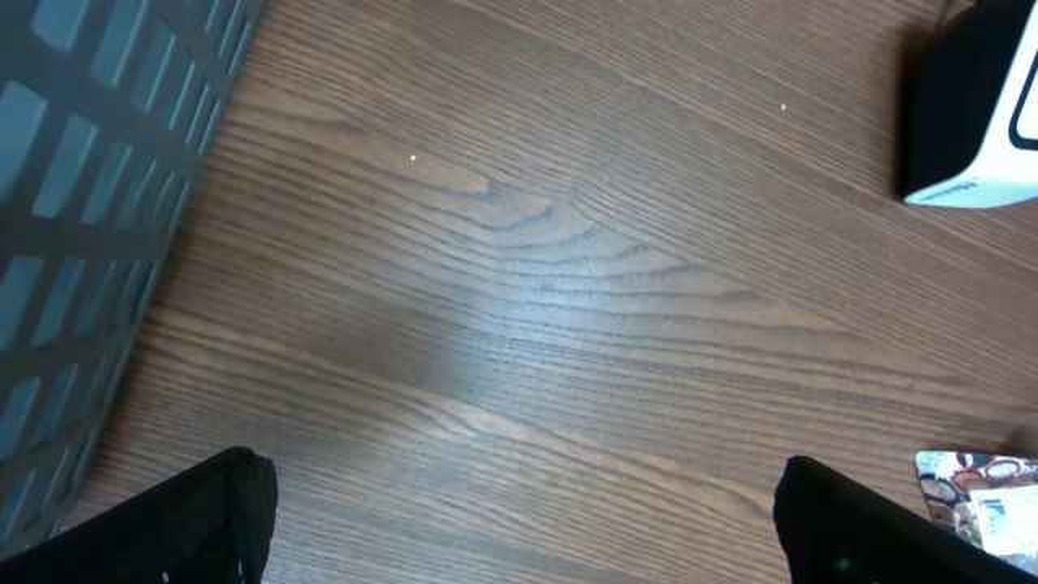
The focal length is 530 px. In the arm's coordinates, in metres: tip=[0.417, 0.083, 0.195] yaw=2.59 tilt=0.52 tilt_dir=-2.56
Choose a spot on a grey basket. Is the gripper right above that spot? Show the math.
Grey basket: at (120, 67)
Spot straight below the gripper: (432, 357)
Offset right in the picture ≈ -0.092 m
Offset up in the picture ≈ 0.092 m
Picture right, in the arm's axes = (cos(yaw), sin(yaw)) = (cos(2.59), sin(2.59)) = (-0.852, 0.524)
Picture up, in the arm's axes = (-sin(yaw), cos(yaw)) = (-0.524, -0.852)
Move = offset right * picture right + offset up * picture up = -0.092 * (-0.852, 0.524) + 0.092 * (-0.524, -0.852) = (0.030, -0.127) m
Goal = tip + move = (0.417, 0.083) + (0.030, -0.127) = (0.447, -0.044) m
Distance to move = sqrt(0.030^2 + (-0.127)^2) = 0.130 m
Lined up (within 0.02 m)? 0.130 >= 0.02, so no
